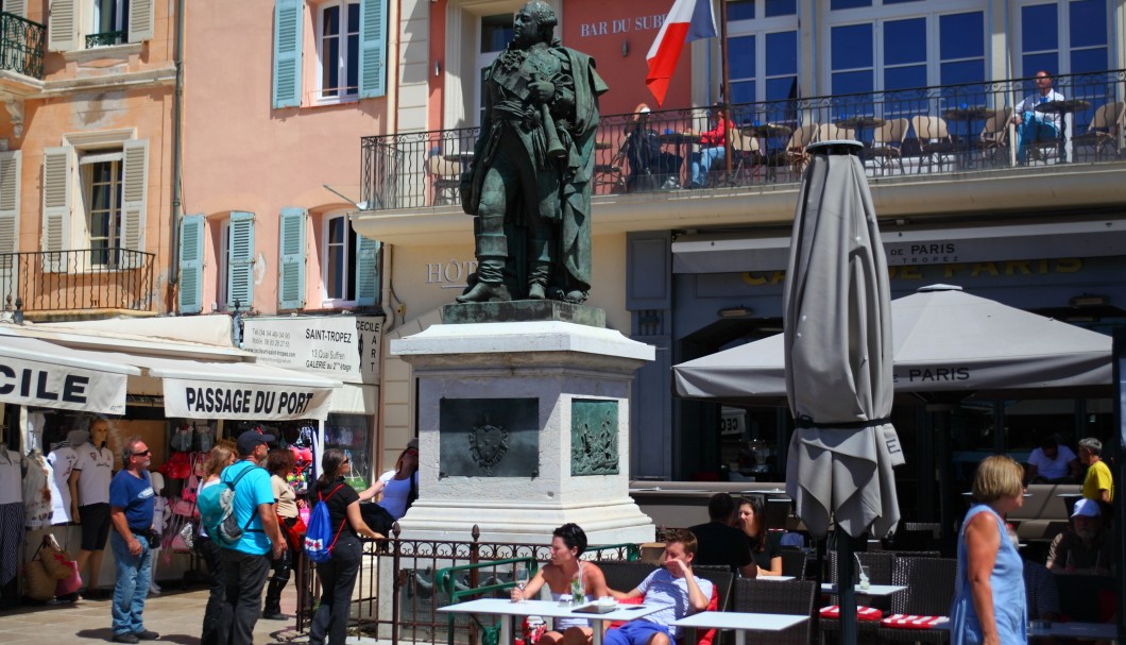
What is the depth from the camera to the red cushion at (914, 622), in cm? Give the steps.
Edges: (880, 620), (947, 624)
True size across the view ≈ 36.0 cm
Size in pixels = √((947 - 880)² + (624 - 620)²) = 67 px
Focal length ≈ 1420 px
Distance = focal length · true size / size in pixels = 1420 · 36.0 / 67 = 763.0 cm
